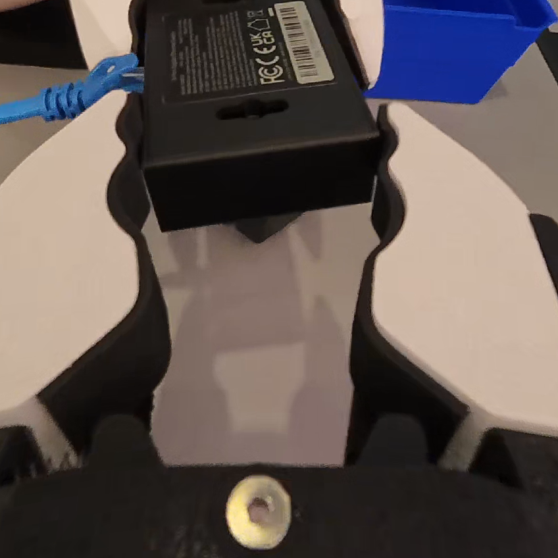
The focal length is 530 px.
What's the camera depth reading for the spot at [290, 308]? About 13.6 inches.
What's the camera depth reading for the spot at [199, 170]? About 4.4 inches.
What's the camera depth reading for the spot at [233, 31]? About 5.2 inches.
What's the camera depth reading for the spot at [511, 283]? About 3.2 inches.
